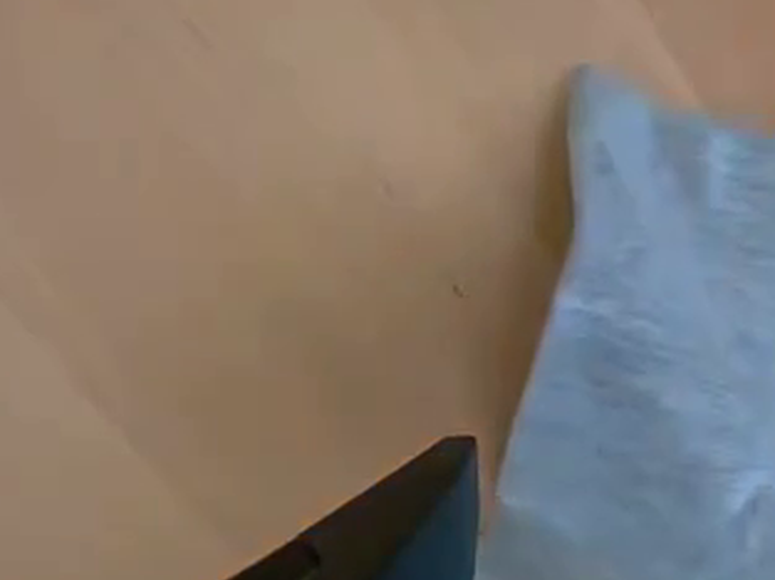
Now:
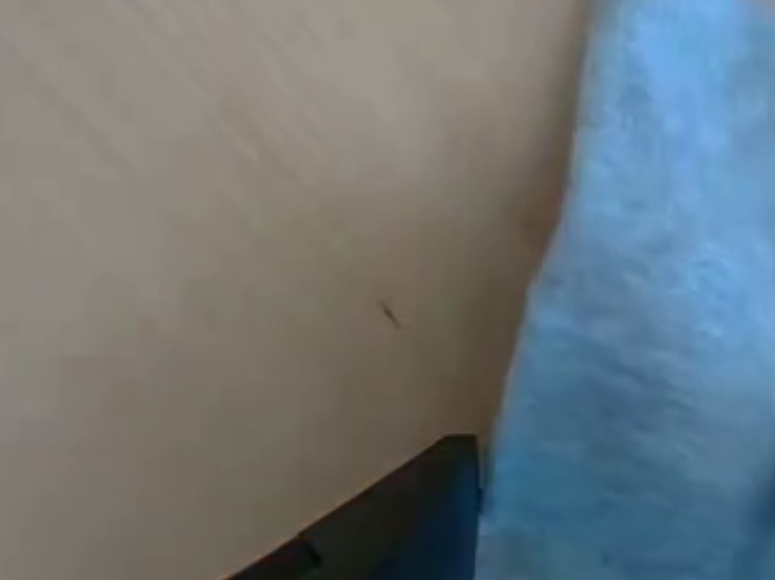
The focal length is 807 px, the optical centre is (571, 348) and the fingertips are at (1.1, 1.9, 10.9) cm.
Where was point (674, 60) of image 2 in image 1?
[621, 148]
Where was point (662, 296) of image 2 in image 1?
[638, 289]
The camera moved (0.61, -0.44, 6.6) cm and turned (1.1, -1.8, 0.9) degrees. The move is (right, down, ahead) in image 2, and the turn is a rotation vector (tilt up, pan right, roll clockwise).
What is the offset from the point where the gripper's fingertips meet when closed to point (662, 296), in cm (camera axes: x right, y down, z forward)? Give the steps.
Same point in image 1: (638, 289)
Lens distortion: small
With the camera's turn undone = (638, 289) rotated by (-1.1, 1.8, -0.9) degrees = (663, 303)
Disparity in y = 303 − 296 = 7 px, too small to triangulate
Depth ≈ 11.1 cm
Right of the camera = (x − centre x) × depth ÷ focal length = (662 − 571) × 11.1 ÷ 807 = 1.3 cm
Down from the camera = (y − centre y) × depth ÷ focal length = (296 − 348) × 11.1 ÷ 807 = -0.7 cm
From the fingertips = (right, down, depth) − fingertips = (1.3, -0.7, 11.1) − (1.1, 1.9, 10.9) = (0.2, -2.6, 0.2) cm
If I closed now, would that point be between the fingertips? no
